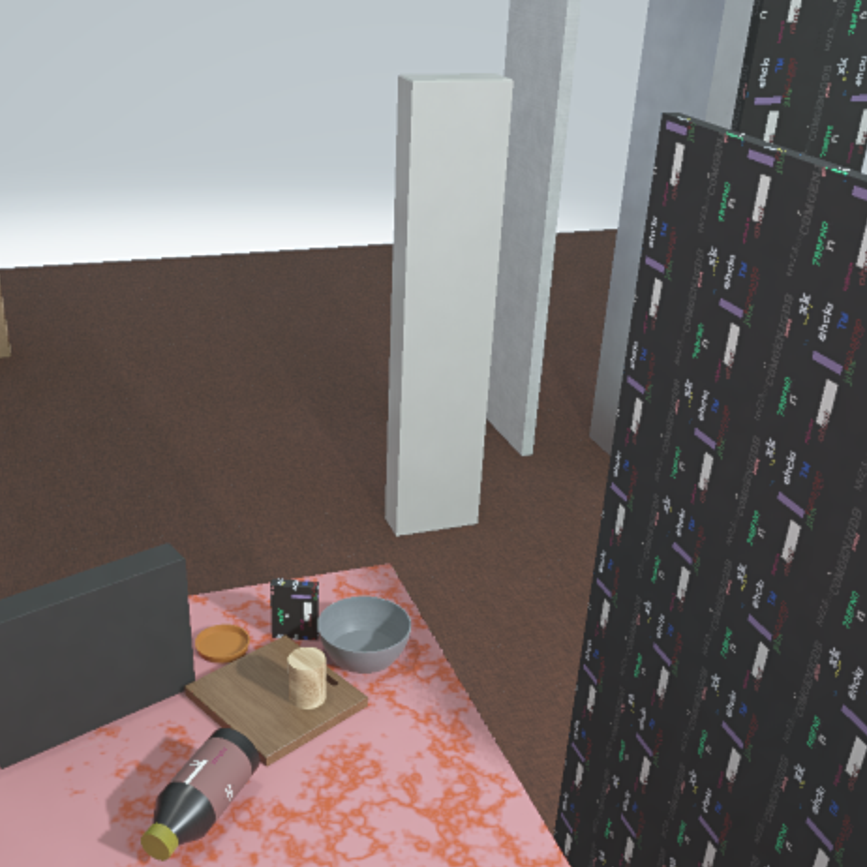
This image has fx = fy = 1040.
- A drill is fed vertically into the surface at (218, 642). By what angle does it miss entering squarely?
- About 1 deg
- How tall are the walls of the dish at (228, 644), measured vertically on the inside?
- About 8 mm
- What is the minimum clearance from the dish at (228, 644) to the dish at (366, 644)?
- About 80 mm
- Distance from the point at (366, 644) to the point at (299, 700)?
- About 140 mm
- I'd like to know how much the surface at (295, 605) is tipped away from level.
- About 90 deg
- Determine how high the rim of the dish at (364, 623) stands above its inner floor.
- About 38 mm
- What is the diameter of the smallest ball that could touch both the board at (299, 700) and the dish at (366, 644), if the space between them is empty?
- About 11 mm
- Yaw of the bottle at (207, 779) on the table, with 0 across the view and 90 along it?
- About 68 deg
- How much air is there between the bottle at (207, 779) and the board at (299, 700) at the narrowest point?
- About 19 mm
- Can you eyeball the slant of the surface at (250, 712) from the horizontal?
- About 0 deg
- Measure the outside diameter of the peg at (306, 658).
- About 38 mm
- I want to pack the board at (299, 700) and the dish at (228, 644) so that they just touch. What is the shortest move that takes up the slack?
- About 10 mm
